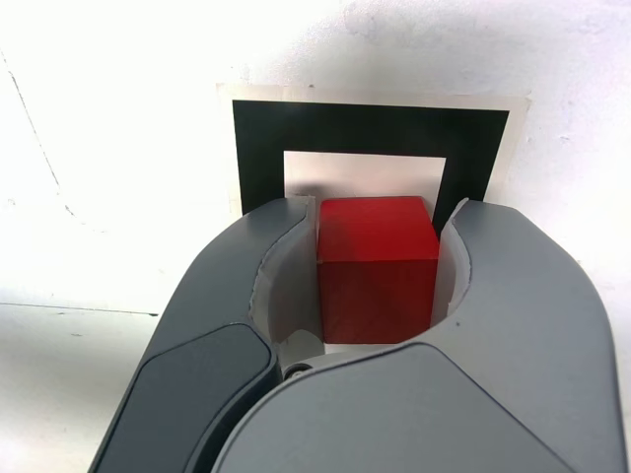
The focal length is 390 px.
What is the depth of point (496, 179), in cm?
14.8
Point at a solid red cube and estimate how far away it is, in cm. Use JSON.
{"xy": [378, 243], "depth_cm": 12.6}
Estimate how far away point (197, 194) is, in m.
0.16
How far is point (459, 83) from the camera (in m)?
0.13
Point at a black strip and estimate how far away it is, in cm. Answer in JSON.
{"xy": [270, 128], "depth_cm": 14.2}
